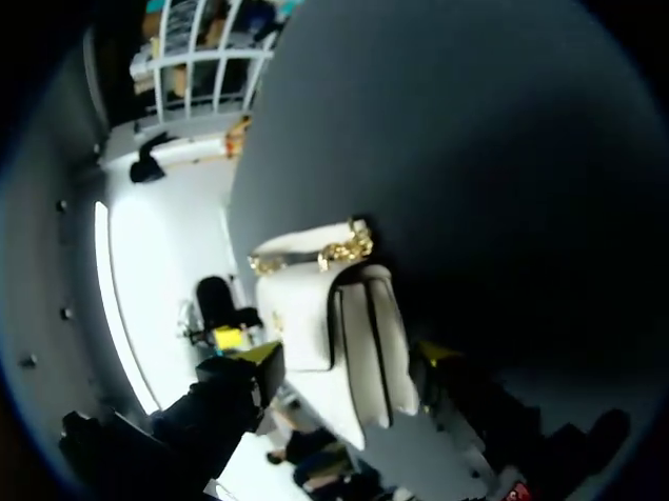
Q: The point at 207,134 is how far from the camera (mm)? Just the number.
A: 2581
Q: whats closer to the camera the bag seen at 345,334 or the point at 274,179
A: bag seen at 345,334
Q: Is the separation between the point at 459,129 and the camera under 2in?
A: No.
